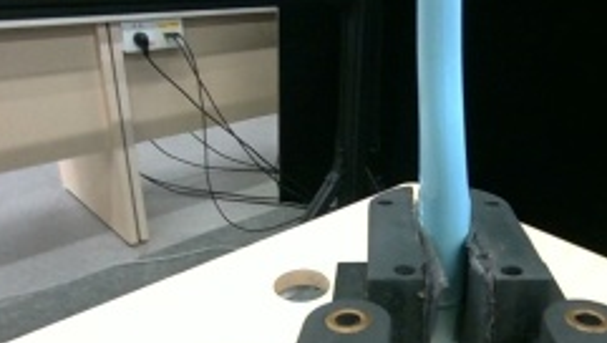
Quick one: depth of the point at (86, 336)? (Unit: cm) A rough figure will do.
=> about 43 cm
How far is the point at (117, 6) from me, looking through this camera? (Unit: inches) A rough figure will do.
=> about 41 in
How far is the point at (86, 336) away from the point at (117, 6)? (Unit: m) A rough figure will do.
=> about 0.77 m
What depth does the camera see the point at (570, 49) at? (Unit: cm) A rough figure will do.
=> about 97 cm
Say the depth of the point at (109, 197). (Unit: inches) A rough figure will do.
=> about 73 in
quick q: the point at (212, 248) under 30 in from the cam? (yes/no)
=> no
